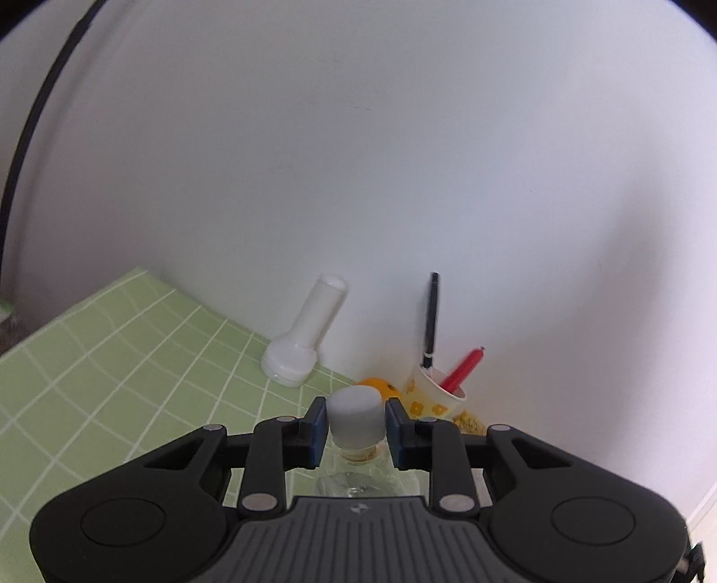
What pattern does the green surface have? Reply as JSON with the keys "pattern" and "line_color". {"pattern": "grid", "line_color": "white"}
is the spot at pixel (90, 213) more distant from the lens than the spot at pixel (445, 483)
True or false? True
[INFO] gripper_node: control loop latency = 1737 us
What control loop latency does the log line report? 1737 us
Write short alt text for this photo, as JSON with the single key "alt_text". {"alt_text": "A black gripper in front of a white-capped clear container, with a cup of pens and a white object behind it near a plain pale wall"}
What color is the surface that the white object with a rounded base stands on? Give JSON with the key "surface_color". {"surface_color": "green"}
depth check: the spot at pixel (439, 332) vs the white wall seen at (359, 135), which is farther The spot at pixel (439, 332)
